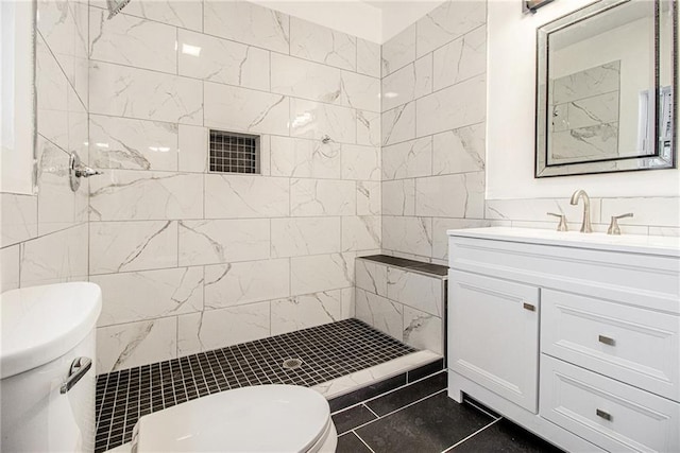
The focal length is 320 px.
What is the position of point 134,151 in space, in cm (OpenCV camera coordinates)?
(-128, -47, 201)

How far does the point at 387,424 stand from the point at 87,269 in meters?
1.86

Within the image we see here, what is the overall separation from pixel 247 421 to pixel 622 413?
1274 mm

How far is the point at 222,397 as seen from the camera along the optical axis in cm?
102

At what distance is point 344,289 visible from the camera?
9.37ft

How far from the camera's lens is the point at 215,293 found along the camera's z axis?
2.28m

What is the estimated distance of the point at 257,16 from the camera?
239cm

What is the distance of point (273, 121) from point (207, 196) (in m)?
0.77

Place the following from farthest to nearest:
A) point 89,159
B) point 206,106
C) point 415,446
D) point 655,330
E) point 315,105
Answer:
point 315,105 > point 206,106 > point 89,159 > point 415,446 > point 655,330

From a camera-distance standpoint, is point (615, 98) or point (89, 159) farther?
point (89, 159)

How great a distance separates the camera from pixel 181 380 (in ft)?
6.13

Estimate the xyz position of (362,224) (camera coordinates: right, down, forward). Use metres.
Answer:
(0.21, -0.02, 2.95)

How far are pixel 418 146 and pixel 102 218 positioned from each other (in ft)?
7.41

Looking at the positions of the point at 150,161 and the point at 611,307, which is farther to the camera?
the point at 150,161

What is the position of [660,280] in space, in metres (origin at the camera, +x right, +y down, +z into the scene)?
(1.03, 0.17, 1.04)

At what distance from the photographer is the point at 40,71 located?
0.97 m

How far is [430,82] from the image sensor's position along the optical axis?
8.23 feet

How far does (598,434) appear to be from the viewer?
118 centimetres

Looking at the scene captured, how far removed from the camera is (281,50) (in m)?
2.50

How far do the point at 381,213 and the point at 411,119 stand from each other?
0.87 metres

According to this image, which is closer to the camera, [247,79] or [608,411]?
[608,411]

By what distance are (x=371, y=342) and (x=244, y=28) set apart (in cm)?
249

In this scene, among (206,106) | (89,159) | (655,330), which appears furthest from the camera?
(206,106)
